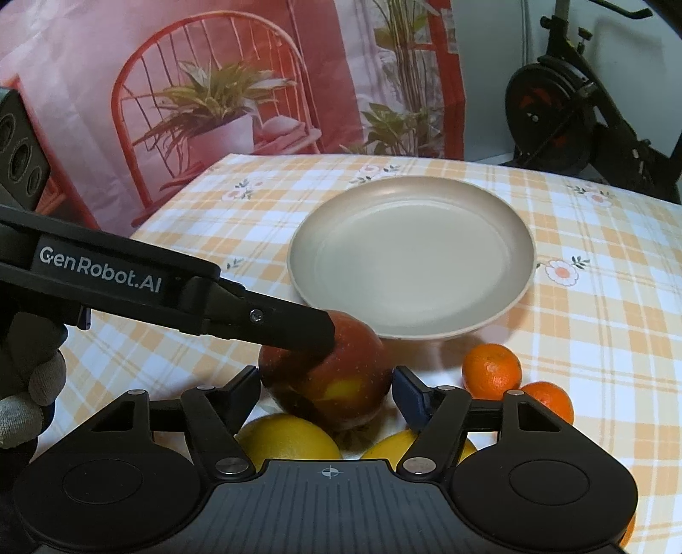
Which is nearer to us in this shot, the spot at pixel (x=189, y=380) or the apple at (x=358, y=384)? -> the apple at (x=358, y=384)
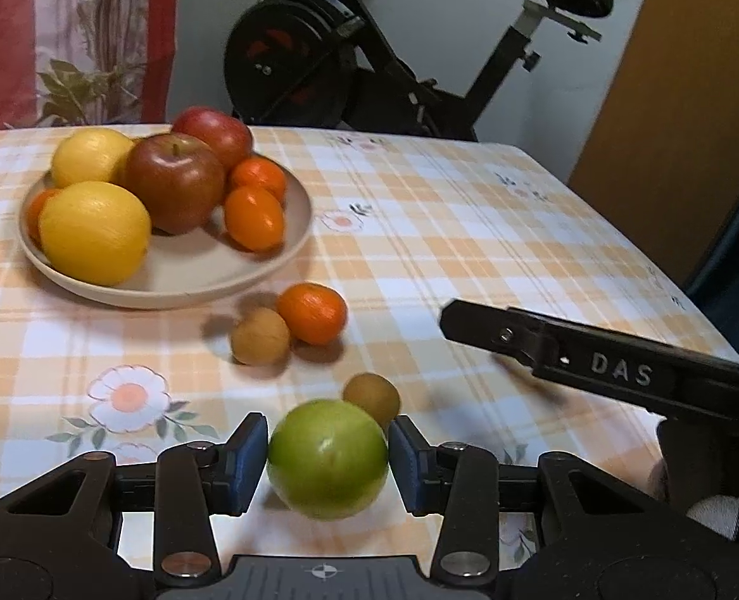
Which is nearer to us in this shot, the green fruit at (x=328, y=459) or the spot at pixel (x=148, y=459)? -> the green fruit at (x=328, y=459)
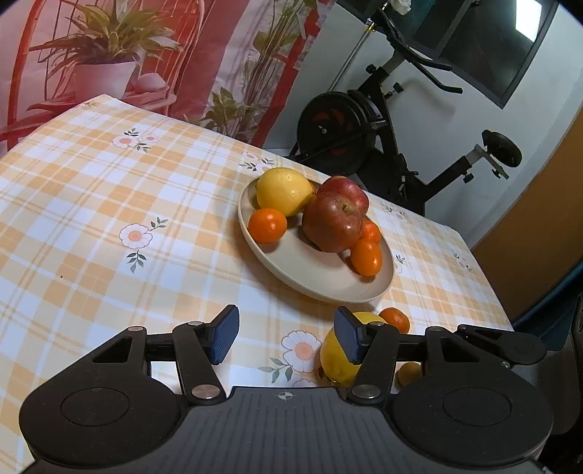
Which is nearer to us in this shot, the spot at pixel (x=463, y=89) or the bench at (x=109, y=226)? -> the bench at (x=109, y=226)
